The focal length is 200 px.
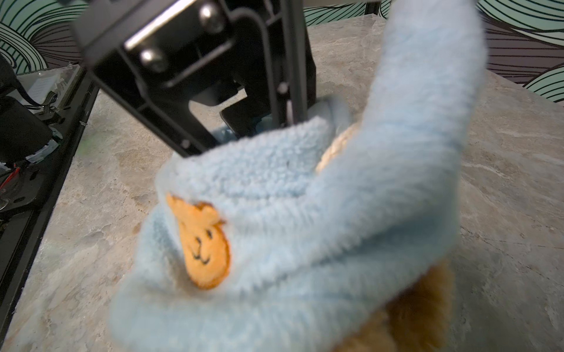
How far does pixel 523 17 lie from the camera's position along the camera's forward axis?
349mm

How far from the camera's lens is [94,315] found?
168 millimetres

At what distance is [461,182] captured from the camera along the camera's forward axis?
0.232m

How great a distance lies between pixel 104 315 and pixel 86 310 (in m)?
0.018

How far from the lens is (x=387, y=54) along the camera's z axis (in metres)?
0.045

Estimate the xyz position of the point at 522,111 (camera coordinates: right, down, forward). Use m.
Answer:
(0.355, -0.089, 0.302)

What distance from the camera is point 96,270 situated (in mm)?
189

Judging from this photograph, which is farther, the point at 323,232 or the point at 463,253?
the point at 463,253

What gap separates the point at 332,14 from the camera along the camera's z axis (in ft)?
1.943

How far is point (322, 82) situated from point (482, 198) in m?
0.284

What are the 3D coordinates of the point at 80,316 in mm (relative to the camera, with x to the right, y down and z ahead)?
(-178, 114, 168)

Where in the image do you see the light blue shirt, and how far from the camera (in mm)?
[304,244], 46 mm

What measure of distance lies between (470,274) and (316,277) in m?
0.210

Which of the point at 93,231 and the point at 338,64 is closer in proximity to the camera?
the point at 93,231

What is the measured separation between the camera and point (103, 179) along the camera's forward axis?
0.255 m

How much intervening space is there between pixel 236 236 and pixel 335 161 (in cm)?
3.1

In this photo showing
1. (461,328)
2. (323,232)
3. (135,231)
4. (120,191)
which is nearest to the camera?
(323,232)

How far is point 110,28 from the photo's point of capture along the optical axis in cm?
5.3
